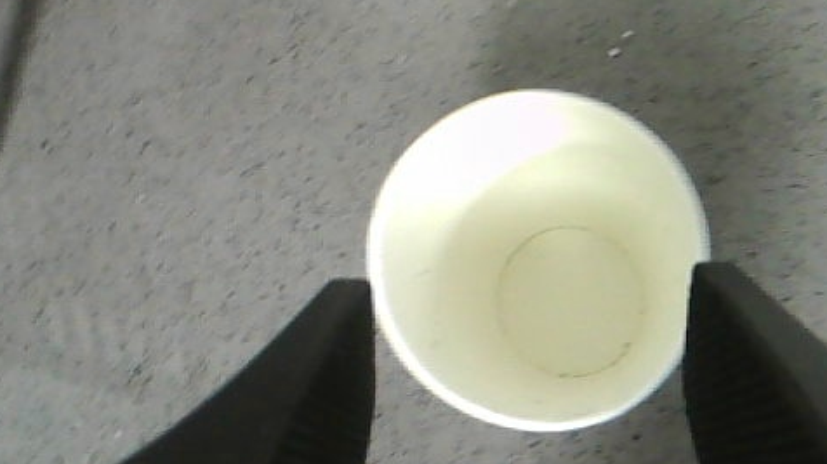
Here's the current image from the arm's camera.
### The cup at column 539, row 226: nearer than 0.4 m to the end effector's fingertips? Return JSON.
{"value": true}

